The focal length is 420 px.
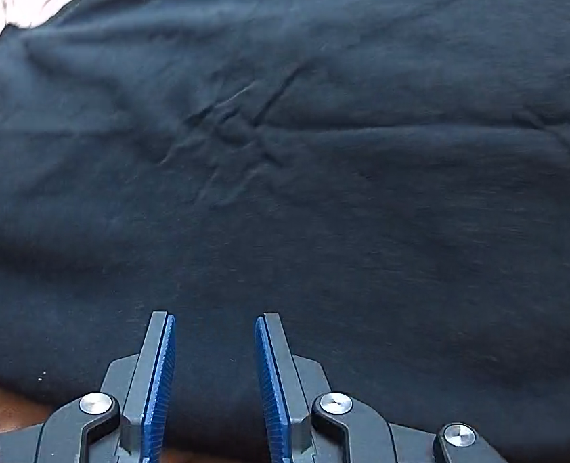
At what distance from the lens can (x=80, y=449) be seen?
0.063 metres

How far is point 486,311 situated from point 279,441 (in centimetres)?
14.0

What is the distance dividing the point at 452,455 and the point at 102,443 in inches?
2.61

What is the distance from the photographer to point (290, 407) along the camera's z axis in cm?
8.2

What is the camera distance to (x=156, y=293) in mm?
234

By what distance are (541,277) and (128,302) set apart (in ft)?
0.724

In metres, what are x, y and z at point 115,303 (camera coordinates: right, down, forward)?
(-0.098, 0.043, 0.235)

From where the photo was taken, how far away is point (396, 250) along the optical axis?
207mm

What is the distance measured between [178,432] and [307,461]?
0.454ft

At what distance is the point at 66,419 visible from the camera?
0.225ft

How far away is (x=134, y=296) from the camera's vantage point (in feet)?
0.773

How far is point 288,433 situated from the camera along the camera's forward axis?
7.7cm

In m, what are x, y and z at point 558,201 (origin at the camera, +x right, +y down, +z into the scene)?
(0.142, -0.014, 0.188)

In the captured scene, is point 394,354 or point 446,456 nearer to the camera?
point 446,456

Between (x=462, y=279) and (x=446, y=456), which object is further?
(x=462, y=279)

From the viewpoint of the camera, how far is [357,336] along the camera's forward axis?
19.5 centimetres

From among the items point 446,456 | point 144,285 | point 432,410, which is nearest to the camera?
point 446,456

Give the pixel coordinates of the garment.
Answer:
[321, 136]
